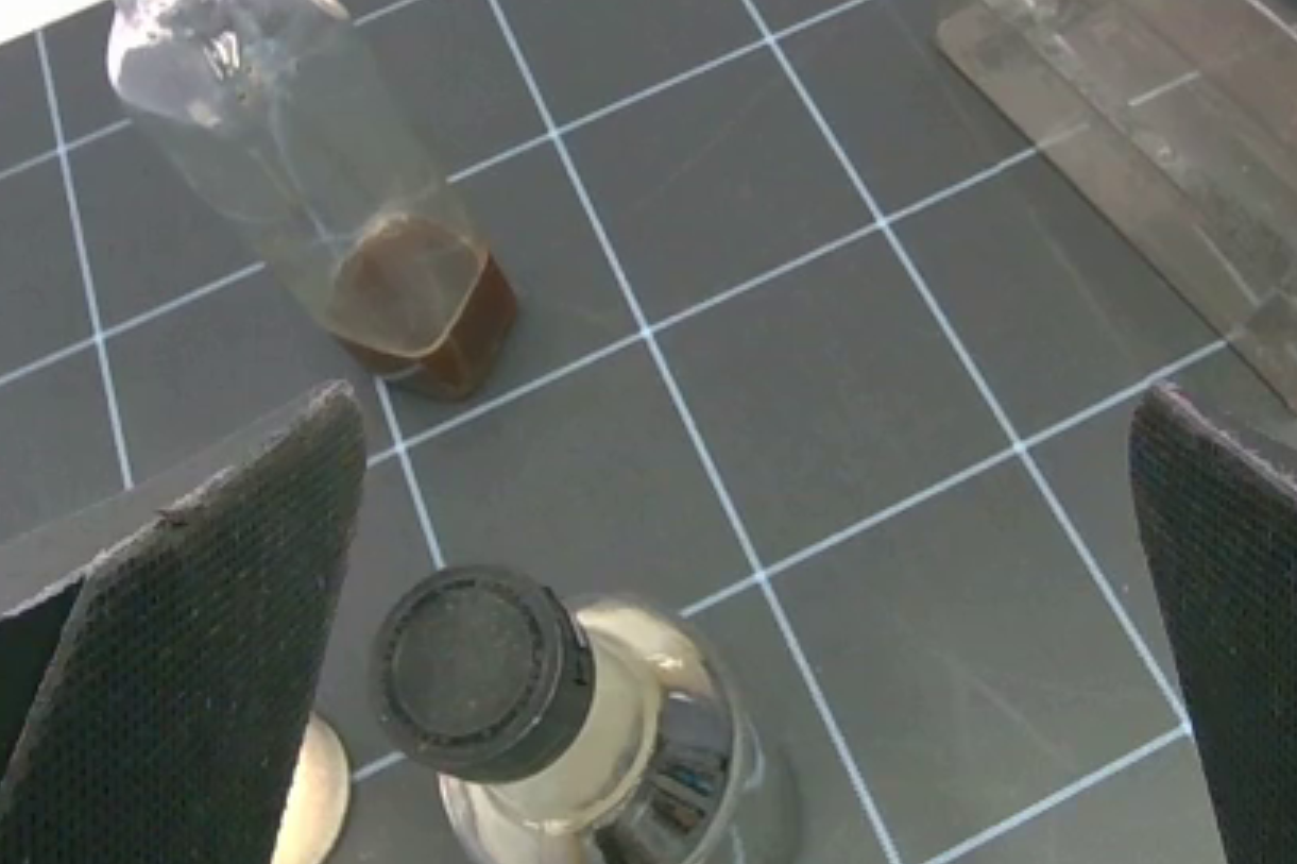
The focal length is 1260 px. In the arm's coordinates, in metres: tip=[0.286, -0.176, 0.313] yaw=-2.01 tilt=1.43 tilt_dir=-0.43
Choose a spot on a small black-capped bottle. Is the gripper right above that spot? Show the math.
Small black-capped bottle: at (613, 782)
Going straight down, the gripper lands at: (861, 811)
Gap right in the picture ≈ -0.037 m
Gap up in the picture ≈ -0.023 m, after correcting for the viewing angle (in raw pixels, the point is above the landing spot)
Picture right, in the arm's axes = (cos(yaw), sin(yaw)) = (cos(-2.01), sin(-2.01)) = (-0.425, -0.905)
Picture up, in the arm's axes = (-sin(yaw), cos(yaw)) = (0.905, -0.425)
Move = gap right × picture right + gap up × picture up = -0.037 × (-0.425, -0.905) + (-0.023) × (0.905, -0.425) = (-0.005, 0.043) m
Goal = tip + move = (0.286, -0.176) + (-0.005, 0.043) = (0.281, -0.133) m
Distance to move = √((-0.005)² + 0.043²) = 0.043 m
Lined up (within 0.02 m)? 0.043 ≥ 0.02, so no
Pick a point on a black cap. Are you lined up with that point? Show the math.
Black cap: at (485, 664)
Going straight down, the gripper lands at: (861, 811)
Gap right in the picture ≈ -0.046 m
Gap up in the picture ≈ -0.015 m, after correcting for the viewing angle (in raw pixels, the point is above the landing spot)
Picture right, in the arm's axes = (cos(yaw), sin(yaw)) = (cos(-2.01), sin(-2.01)) = (-0.425, -0.905)
Picture up, in the arm's axes = (-sin(yaw), cos(yaw)) = (0.905, -0.425)
Move = gap right × picture right + gap up × picture up = -0.046 × (-0.425, -0.905) + (-0.015) × (0.905, -0.425) = (0.006, 0.048) m
Goal = tip + move = (0.286, -0.176) + (0.006, 0.048) = (0.292, -0.128) m
Distance to move = √(0.006² + 0.048²) = 0.048 m
Lined up (within 0.02 m)? 0.048 ≥ 0.02, so no
